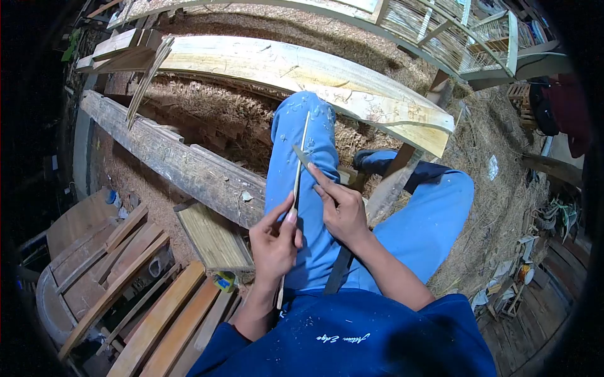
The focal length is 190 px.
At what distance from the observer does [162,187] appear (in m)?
1.213

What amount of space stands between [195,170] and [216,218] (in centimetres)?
37.4

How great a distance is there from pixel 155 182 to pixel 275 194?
1.432 m

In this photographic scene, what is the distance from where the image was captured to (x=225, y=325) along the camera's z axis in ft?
0.990

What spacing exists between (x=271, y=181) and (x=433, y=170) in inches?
18.46

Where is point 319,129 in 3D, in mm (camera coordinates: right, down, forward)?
(30, -108, 328)

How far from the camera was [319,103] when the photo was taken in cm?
33.0

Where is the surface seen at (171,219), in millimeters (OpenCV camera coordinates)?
(-1007, 215, 1218)

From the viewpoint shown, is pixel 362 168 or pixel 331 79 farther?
pixel 362 168

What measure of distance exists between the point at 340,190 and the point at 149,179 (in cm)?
164.1

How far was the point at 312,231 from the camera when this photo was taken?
0.333 m

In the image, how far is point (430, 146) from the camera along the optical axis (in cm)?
36.8

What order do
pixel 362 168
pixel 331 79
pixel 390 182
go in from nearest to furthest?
1. pixel 331 79
2. pixel 390 182
3. pixel 362 168

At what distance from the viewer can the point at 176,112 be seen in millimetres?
896

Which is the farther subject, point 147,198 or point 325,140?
point 147,198

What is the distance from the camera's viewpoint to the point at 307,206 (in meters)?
0.331

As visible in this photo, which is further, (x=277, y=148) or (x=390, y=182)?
(x=390, y=182)

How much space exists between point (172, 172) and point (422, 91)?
3.818 ft

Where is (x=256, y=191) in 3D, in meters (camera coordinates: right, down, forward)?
(-0.118, 0.002, 0.486)

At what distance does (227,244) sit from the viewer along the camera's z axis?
83.3cm

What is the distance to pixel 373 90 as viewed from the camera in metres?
0.356

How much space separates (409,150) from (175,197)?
1437mm

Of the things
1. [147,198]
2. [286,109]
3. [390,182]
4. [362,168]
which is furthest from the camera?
[147,198]
